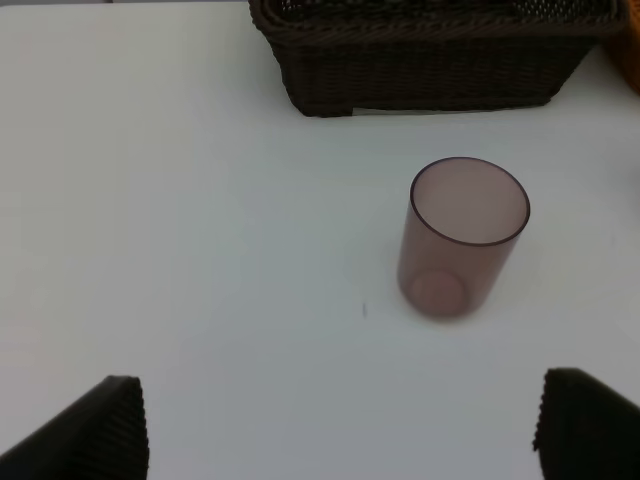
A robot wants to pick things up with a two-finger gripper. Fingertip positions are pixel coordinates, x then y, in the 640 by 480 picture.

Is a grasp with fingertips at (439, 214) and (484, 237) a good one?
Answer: No

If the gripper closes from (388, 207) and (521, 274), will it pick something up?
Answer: Yes

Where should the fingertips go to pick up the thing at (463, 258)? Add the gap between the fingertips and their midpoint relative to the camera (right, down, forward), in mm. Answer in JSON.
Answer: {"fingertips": [[388, 206], [533, 254]], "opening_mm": 90, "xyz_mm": [81, -9, 369]}

